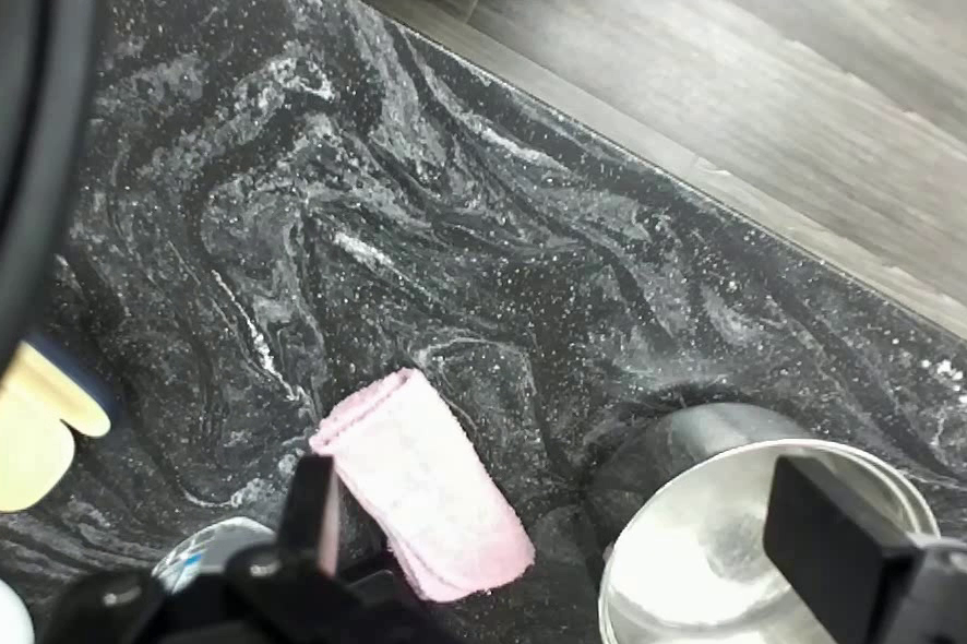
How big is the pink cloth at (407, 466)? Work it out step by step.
True size ≈ 14.9 cm
Edges: (355, 393), (494, 586)
Size in pixels = √((494 - 355)² + (586 - 393)²) = 238 px
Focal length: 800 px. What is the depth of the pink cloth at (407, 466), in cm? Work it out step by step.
Distance from the camera = focal length × true size / size in pixels = 800 × 14.9 / 238 = 50.1 cm
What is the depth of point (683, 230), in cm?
45.8
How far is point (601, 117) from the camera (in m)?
1.42
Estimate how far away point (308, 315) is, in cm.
46.7
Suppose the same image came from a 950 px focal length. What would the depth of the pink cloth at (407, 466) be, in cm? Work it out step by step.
Distance from the camera = focal length × true size / size in pixels = 950 × 14.9 / 238 = 59.5 cm
